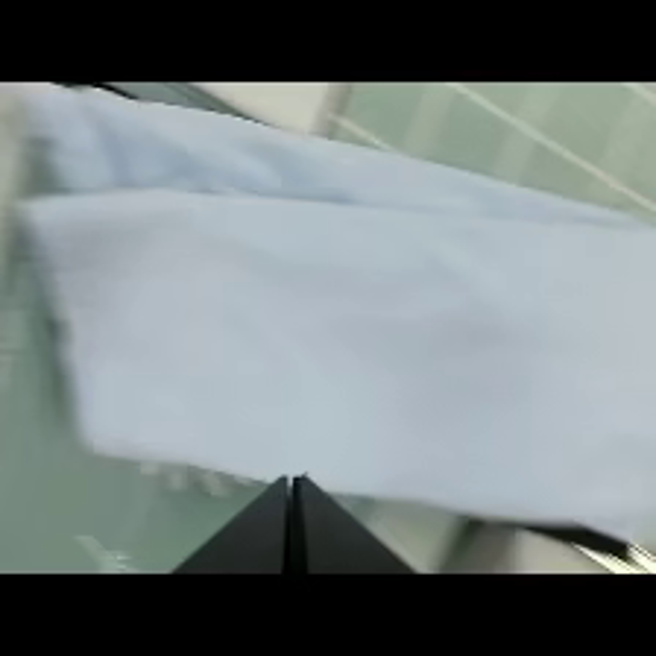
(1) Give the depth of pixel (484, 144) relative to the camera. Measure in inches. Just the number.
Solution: 17
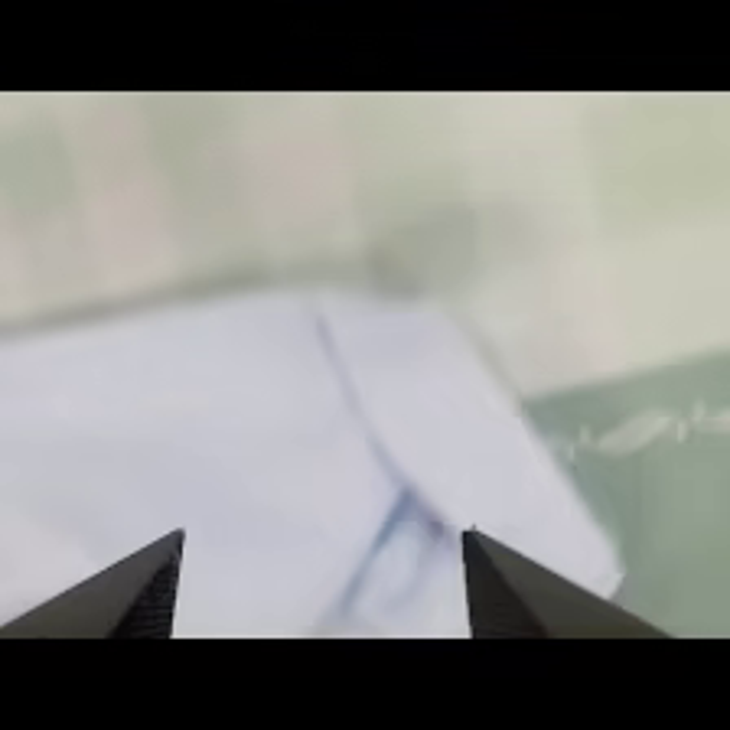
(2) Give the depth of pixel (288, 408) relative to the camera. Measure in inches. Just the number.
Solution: 12
